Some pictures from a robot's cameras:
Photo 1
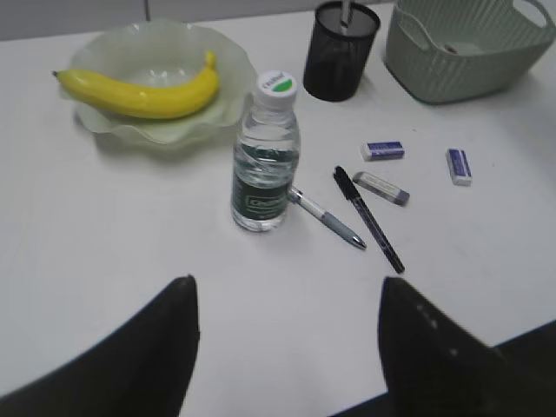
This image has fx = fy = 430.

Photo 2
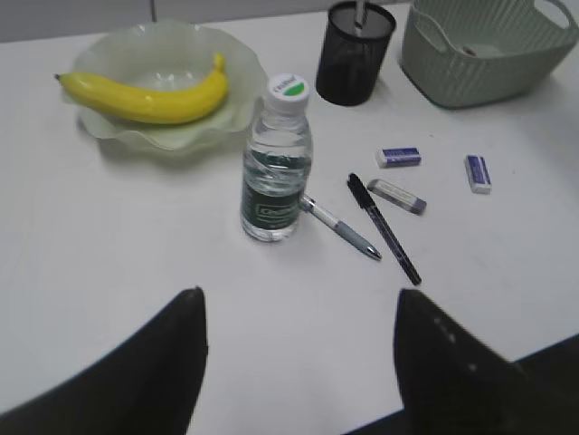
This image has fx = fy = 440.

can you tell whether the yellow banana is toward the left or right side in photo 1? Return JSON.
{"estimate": "left"}
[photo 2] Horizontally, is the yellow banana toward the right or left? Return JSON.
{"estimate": "left"}
